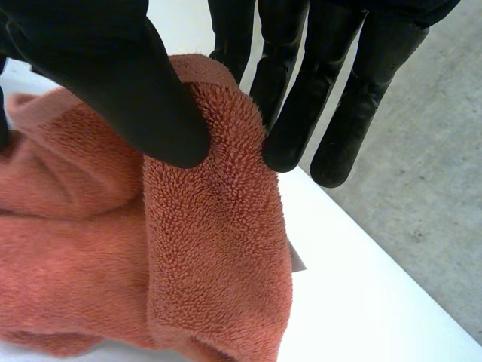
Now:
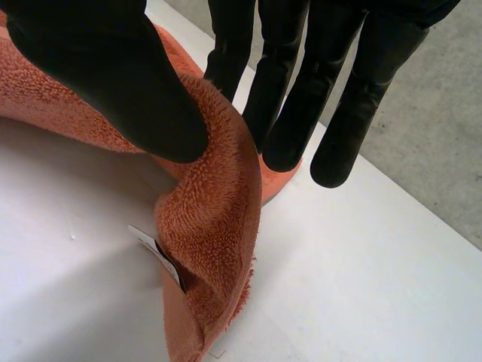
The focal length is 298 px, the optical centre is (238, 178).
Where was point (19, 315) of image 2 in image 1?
out of view
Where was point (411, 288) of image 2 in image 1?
out of view
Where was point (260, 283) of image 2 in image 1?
out of view
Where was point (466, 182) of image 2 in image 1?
out of view
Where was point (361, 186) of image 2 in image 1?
[394, 304]
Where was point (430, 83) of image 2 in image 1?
[473, 201]
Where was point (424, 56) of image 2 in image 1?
[466, 174]
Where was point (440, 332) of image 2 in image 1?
out of view
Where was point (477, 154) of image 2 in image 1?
out of view
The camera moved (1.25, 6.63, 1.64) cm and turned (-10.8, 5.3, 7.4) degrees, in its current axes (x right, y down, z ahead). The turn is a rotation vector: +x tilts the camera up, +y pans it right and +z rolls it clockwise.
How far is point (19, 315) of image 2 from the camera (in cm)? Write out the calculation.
In image 1: out of view, so can't triangulate
Depth by eye: about 14.1 cm
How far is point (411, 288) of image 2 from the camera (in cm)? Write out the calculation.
In image 1: out of view, so can't triangulate
Depth by eye: about 34.0 cm
